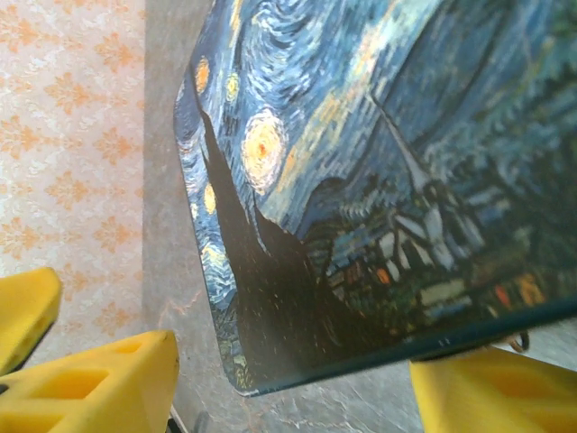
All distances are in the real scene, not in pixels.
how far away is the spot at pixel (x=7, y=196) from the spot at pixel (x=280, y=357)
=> Somewhere around 55.7 cm.
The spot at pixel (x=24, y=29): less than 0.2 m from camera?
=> no
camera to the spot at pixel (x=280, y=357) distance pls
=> Somewhere near 9.4 cm.
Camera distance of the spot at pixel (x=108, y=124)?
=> About 54.8 cm from the camera.
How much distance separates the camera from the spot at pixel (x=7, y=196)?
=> Maybe 48.4 cm.
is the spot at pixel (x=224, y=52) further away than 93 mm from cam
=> yes
